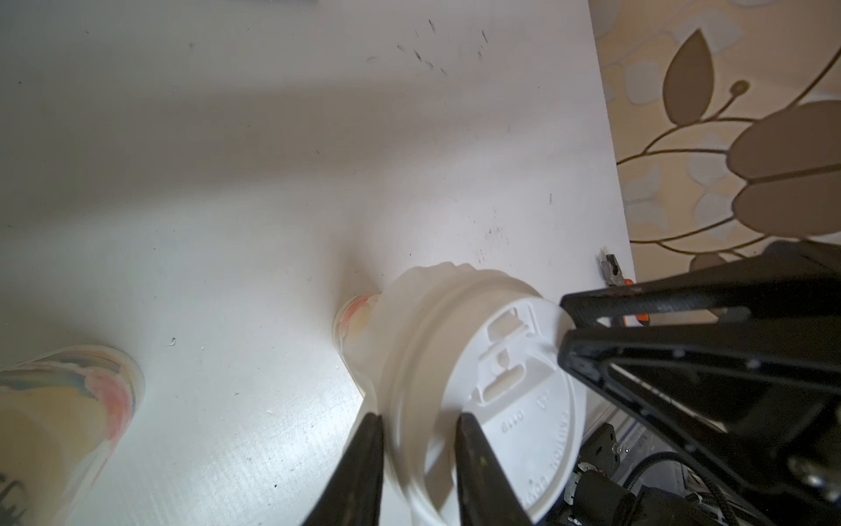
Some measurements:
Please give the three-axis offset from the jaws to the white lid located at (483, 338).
Right by 21 mm, up by 24 mm and forward by 12 mm.

